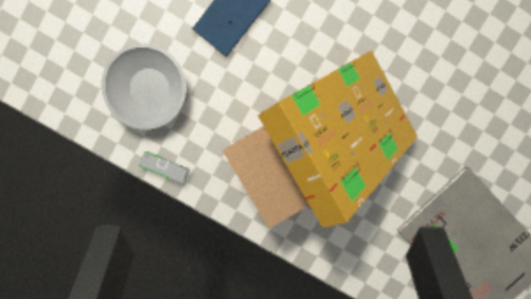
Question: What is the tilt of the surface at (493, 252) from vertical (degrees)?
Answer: About 90°.

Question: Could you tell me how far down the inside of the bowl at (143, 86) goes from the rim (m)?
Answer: About 0.024 meters.

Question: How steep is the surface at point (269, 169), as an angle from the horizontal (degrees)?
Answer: About 0°.

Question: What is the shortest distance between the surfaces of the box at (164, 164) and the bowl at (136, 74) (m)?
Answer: About 0.030 meters.

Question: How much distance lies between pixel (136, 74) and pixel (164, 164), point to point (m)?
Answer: About 0.112 meters.

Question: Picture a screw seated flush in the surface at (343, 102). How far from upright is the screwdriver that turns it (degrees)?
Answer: About 45°.

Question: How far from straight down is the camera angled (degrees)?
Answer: About 4°.

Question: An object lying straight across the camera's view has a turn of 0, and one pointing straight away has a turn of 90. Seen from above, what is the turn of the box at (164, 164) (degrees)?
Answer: About 23°.

